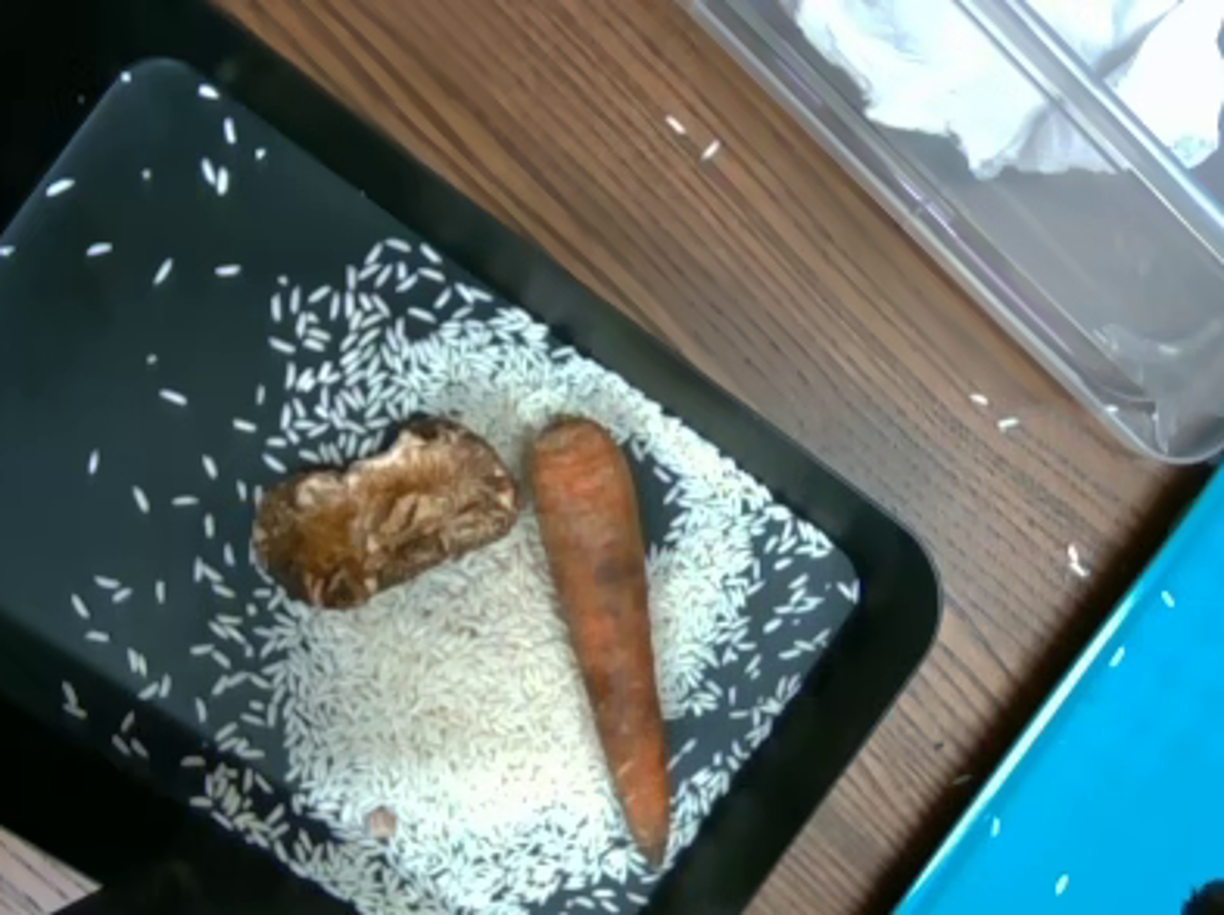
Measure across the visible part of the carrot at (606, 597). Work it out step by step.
Physical size ~ 12.4 cm
Edges: (568, 418), (662, 859)
Apparent size = sqrt((662 - 568)**2 + (859 - 418)**2) = 451 px
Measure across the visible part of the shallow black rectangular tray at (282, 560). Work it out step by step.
Physical size ~ 19.1 cm
Edges: (68, 860), (514, 238)
Apparent size = sqrt((514 - 68)**2 + (860 - 238)**2) = 765 px
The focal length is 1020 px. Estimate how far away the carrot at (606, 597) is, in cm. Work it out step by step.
Distance = focal length * physical size / apparent size = 1020 * 12.4 / 451 = 28.0 cm
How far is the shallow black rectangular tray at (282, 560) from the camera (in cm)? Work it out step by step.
Distance = focal length * physical size / apparent size = 1020 * 19.1 / 765 = 25.5 cm
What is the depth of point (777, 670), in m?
0.300
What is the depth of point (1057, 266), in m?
0.299
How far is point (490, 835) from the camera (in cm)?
29.1
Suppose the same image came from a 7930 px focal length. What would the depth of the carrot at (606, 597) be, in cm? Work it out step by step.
Distance = focal length * physical size / apparent size = 7930 * 12.4 / 451 = 218.0 cm
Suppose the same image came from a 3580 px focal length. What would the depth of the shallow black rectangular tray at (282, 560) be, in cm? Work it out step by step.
Distance = focal length * physical size / apparent size = 3580 * 19.1 / 765 = 89.4 cm
